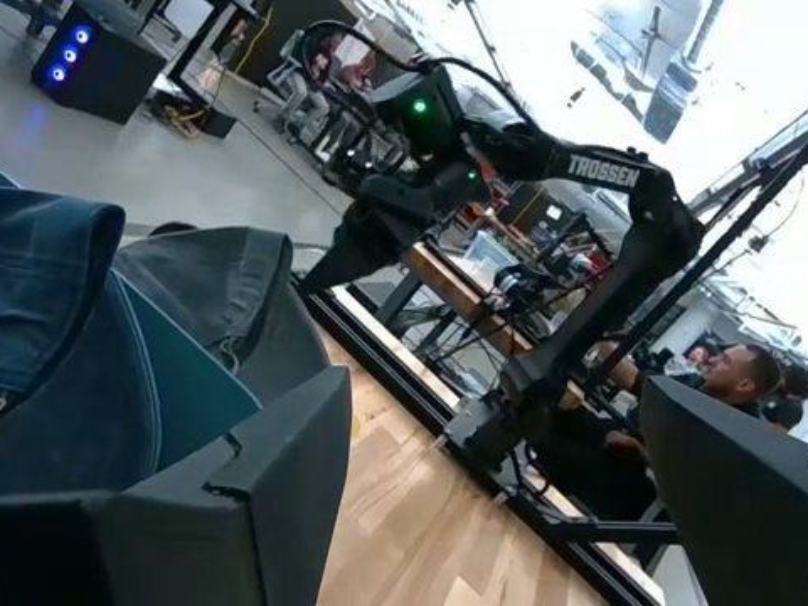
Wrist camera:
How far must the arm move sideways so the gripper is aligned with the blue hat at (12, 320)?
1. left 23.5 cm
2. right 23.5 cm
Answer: 1
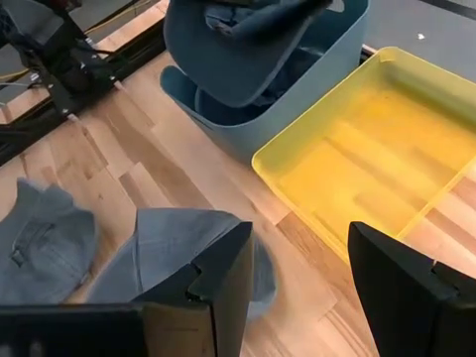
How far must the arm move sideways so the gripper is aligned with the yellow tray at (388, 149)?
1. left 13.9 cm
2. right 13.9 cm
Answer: 2
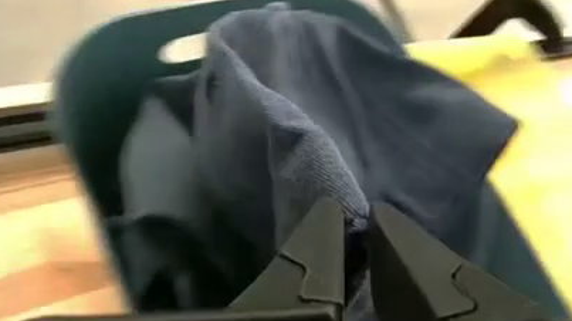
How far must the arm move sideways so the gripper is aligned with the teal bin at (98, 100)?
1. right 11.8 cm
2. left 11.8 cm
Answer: 2
